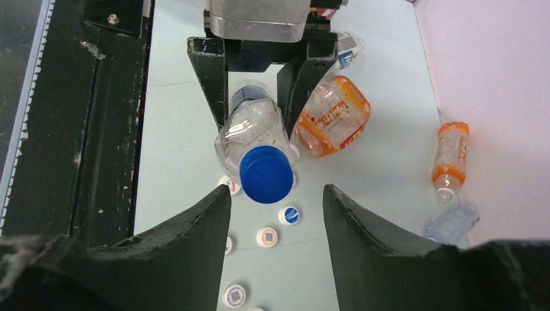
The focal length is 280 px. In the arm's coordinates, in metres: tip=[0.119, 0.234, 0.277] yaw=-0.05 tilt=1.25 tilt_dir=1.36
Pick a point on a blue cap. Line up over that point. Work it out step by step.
Blue cap: at (264, 168)
Going straight down, the gripper lands at: (274, 190)
Offset right in the image ≈ -0.009 m
Offset up in the image ≈ 0.011 m
Image right, in the arm's axes = (cos(yaw), sin(yaw)) = (cos(-0.05), sin(-0.05)) = (0.999, -0.050)
Image up, in the arm's axes = (-sin(yaw), cos(yaw)) = (0.050, 0.999)
Move = offset right × image right + offset up × image up = -0.009 × (0.999, -0.050) + 0.011 × (0.050, 0.999) = (-0.008, 0.011) m
Goal = tip + move = (0.119, 0.234) + (-0.008, 0.011) = (0.111, 0.245) m
Distance to move = √((-0.008)² + 0.011²) = 0.014 m
Already lined up (within 0.02 m)? 0.014 < 0.02, so yes
